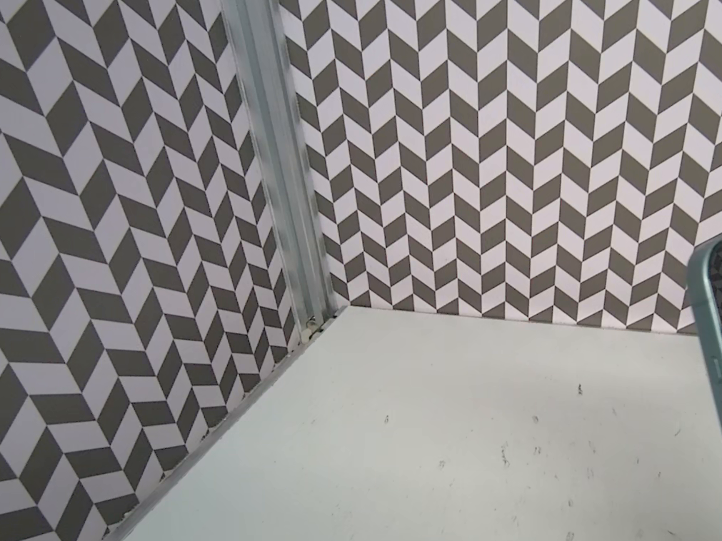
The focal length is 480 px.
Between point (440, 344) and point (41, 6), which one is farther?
point (440, 344)

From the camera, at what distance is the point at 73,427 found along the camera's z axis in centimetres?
35.0

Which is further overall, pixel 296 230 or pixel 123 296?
pixel 296 230

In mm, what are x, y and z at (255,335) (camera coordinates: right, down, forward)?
(-95, 65, 511)

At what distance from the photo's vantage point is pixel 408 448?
0.313 meters

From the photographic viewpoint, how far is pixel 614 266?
0.425 metres

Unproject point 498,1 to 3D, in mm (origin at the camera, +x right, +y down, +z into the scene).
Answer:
(114, -197, 405)

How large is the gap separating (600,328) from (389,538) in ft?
0.913

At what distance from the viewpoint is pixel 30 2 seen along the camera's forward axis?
1.128 feet

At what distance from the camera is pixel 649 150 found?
0.384 metres

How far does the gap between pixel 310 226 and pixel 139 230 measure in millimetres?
171

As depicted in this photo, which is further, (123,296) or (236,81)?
(236,81)

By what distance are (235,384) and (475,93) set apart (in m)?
0.329

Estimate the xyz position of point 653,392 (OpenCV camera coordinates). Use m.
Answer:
(0.221, 0.084, 0.317)

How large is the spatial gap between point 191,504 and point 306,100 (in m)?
0.345

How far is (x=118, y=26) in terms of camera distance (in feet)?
1.279

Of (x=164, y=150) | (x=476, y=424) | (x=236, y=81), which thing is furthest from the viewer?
(x=236, y=81)

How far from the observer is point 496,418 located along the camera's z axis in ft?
1.062

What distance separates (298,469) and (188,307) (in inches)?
6.84

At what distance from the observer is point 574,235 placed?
434mm

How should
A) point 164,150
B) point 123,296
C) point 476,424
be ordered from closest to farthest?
point 476,424, point 123,296, point 164,150

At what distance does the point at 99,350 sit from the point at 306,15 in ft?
0.989

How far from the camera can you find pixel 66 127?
35.7 centimetres
